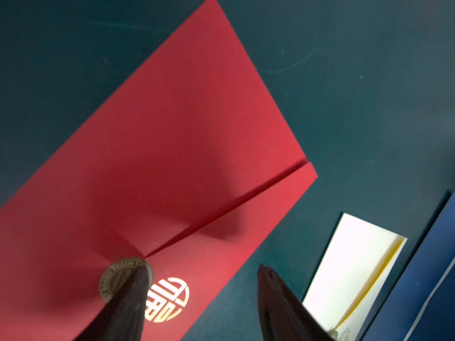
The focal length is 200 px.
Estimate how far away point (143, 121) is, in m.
0.08
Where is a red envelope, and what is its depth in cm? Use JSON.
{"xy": [170, 135], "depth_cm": 8.6}
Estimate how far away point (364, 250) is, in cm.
16.9
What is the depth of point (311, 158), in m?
0.12
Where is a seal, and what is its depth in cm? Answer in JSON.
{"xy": [117, 277], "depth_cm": 9.2}
